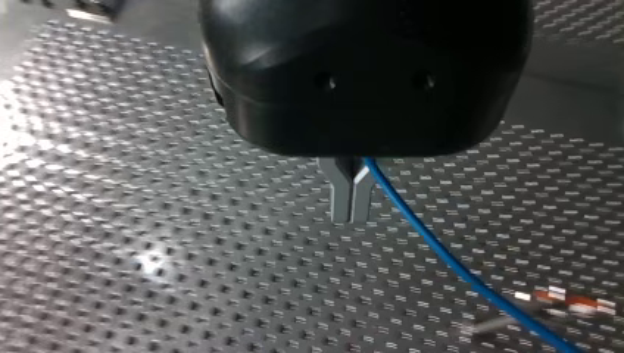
In this picture, how far from the camera is the orange-tabbed fork clip at 573,300, in millimeters? Number only.
396

Looking at this photo, is the spot at 33,268 farther from the camera than the spot at 172,69?
no

How far away from the viewer does the spot at 577,280 sit, in millimeters? Number only.
402

Report the depth value at the spot at 50,303. In millimeters, please. Number only.
386

how far is the spot at 172,69 from the spot at 193,231 in real life
In millimeters, please. Number only.
184

Quick sanity check: the spot at 193,231 more than 1000 mm out from the camera?
no

Could you estimate how far the spot at 169,216 is from the camera, in millimeters? Number only.
417

Estimate depth: the spot at 599,119. In millimeters, please. Number only.
462

